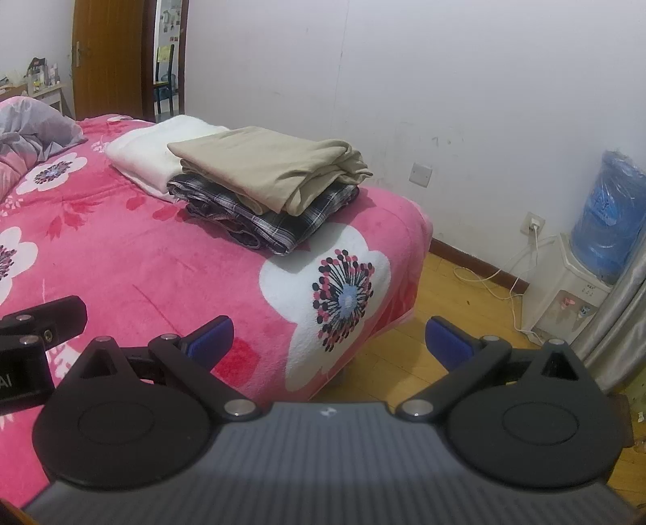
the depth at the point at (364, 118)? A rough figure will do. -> roughly 44 in
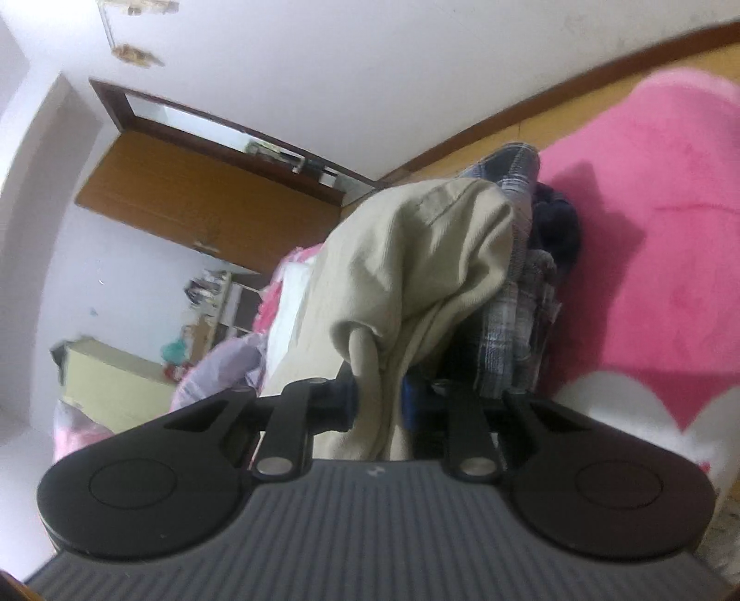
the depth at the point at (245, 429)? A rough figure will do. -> roughly 3 in
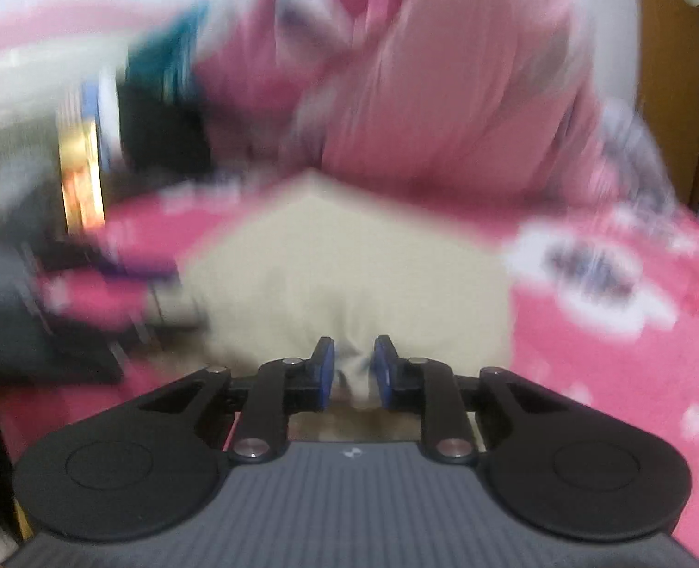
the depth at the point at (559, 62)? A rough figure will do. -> roughly 13 in
